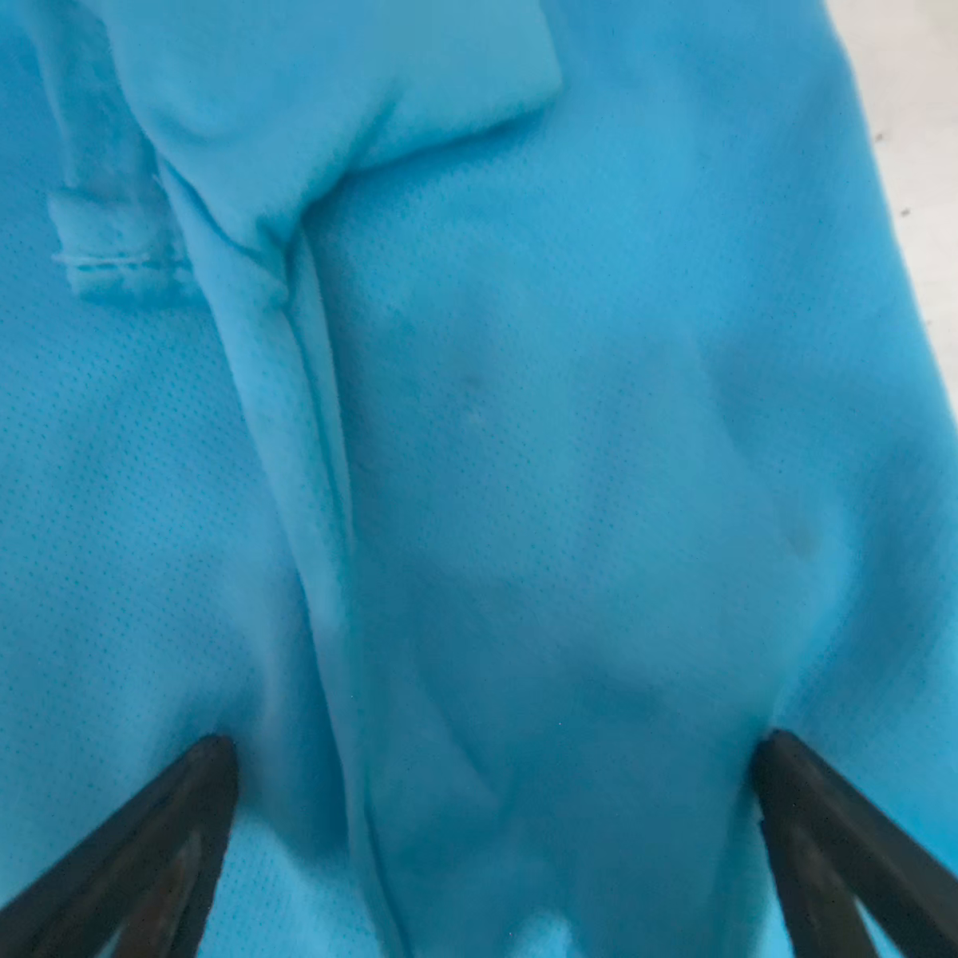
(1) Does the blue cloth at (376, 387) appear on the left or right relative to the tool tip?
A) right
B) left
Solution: B)
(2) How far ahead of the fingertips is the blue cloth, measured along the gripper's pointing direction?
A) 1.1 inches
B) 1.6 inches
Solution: A)
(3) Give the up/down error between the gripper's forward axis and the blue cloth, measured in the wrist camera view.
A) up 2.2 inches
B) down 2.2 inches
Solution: A)
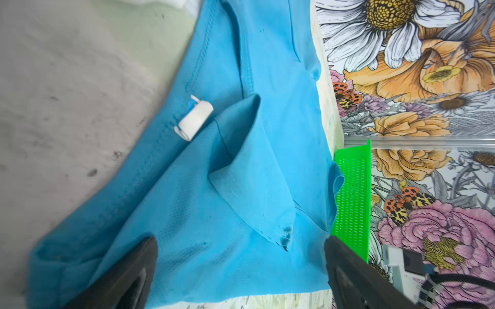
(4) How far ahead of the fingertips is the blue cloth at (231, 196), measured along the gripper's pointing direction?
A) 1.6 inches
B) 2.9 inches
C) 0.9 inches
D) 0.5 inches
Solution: A)
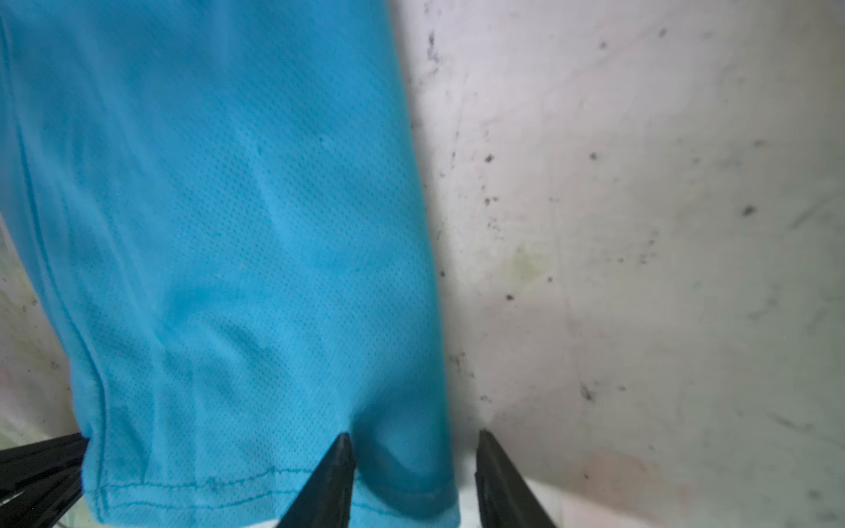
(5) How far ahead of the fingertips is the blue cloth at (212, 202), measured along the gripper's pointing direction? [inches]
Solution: 0.9 inches
